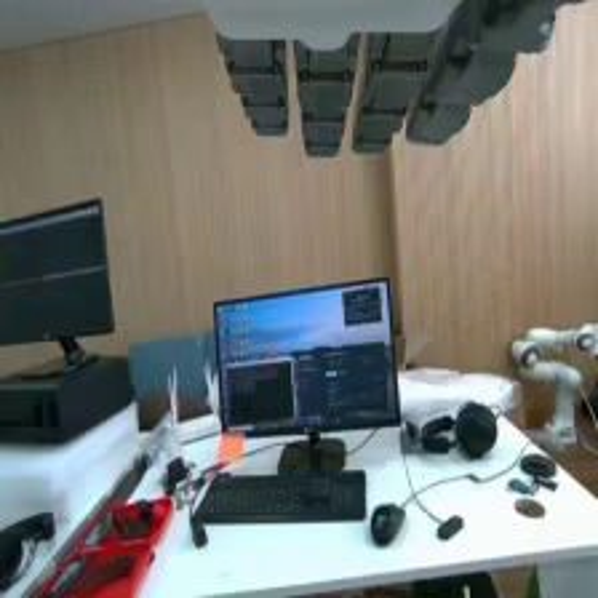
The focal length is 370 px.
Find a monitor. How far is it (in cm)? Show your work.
Position in the image: (313, 361)
Edge pixels: (221, 382), (394, 369)
Size in pixels = sqrt((394 - 221)^2 + (382 - 369)^2) = 173 px
Physical size: about 52.8 cm
Distance = focal length * physical size / size in pixels = 370 * 52.8 / 173 = 112.9 cm
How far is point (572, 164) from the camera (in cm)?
254.3
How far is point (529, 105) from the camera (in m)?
2.50
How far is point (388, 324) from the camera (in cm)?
106.3
